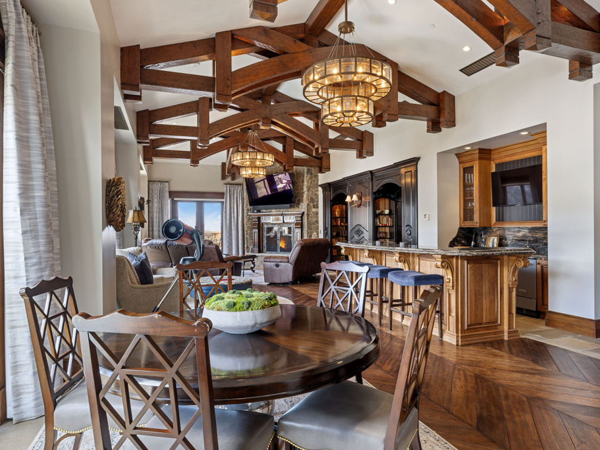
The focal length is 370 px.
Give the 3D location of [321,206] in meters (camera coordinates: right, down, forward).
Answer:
(0.62, -0.53, 10.66)

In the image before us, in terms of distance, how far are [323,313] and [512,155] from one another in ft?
16.4

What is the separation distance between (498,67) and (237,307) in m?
5.12

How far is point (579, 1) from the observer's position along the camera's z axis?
12.1ft

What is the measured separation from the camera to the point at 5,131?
217 centimetres

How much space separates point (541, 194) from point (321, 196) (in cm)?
626

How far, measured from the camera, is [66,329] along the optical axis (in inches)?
83.4

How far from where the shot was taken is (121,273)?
3.71 metres

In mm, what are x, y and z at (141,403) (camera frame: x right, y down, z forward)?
(-660, 742, 1554)

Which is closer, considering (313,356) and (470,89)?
(313,356)

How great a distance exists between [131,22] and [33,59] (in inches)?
64.9

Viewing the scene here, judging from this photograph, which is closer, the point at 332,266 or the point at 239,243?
the point at 332,266

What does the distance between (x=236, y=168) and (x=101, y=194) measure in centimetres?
797

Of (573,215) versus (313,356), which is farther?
(573,215)

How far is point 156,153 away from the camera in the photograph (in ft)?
29.6

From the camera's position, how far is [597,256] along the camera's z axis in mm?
4007

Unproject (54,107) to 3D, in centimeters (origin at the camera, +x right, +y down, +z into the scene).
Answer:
(-178, -85, 271)

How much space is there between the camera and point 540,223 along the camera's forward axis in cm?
524

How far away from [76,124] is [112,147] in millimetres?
854

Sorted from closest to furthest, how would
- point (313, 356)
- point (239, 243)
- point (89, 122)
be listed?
point (313, 356)
point (89, 122)
point (239, 243)

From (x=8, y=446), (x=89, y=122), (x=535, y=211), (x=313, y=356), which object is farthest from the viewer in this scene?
(x=535, y=211)

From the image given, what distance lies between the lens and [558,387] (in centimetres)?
277

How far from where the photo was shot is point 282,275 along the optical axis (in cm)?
779
